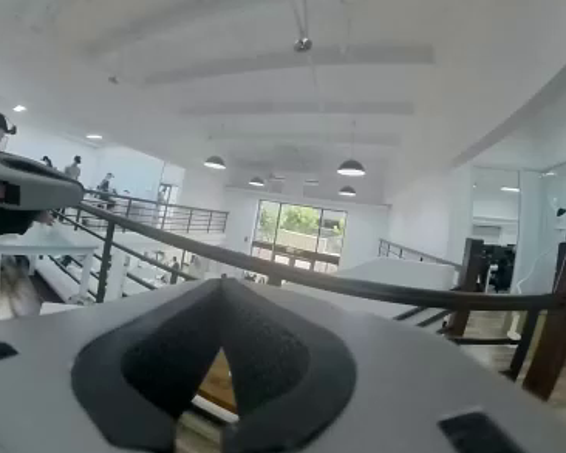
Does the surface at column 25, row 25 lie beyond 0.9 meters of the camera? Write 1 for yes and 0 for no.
1
